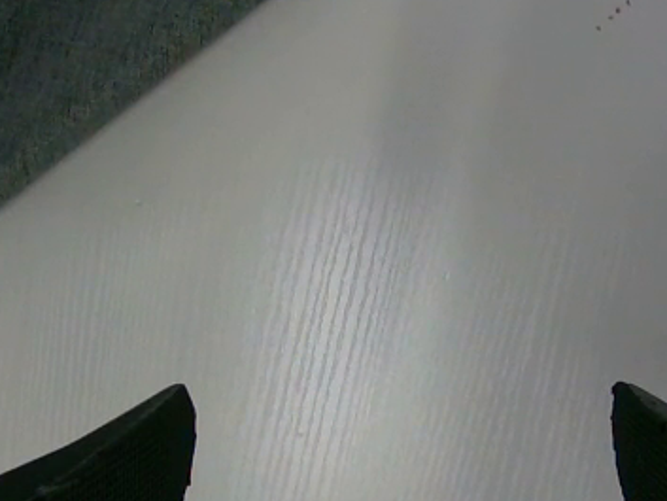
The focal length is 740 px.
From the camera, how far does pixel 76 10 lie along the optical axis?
1.062 feet

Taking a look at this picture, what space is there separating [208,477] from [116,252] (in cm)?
10.2

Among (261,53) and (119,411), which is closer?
(261,53)

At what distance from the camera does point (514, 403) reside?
0.847 feet

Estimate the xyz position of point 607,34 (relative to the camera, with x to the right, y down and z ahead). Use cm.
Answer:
(9.2, -7.2, 24.2)

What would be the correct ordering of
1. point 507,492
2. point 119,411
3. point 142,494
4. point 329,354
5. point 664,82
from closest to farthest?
1. point 142,494
2. point 664,82
3. point 507,492
4. point 329,354
5. point 119,411

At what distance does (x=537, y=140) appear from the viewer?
0.829ft

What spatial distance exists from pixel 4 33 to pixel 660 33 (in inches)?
10.65

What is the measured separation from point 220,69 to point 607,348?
18.1 cm

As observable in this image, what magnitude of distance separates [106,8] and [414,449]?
8.51 inches

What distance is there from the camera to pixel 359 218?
0.914 feet

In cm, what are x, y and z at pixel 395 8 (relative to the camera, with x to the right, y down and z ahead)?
(2.3, -8.7, 27.1)

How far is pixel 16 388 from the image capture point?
0.35 metres

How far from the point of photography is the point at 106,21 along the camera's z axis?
31.5 cm

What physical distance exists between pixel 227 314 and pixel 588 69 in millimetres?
165

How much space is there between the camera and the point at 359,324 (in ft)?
0.92

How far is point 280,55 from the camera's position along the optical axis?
28.9 cm

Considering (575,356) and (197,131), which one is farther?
(197,131)

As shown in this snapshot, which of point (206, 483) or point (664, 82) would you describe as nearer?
point (664, 82)

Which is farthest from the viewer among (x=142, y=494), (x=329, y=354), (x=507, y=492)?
(x=329, y=354)

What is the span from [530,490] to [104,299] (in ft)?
0.63

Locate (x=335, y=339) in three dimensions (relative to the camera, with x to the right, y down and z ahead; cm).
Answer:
(0.1, 3.4, 28.4)

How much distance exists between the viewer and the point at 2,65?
1.117ft
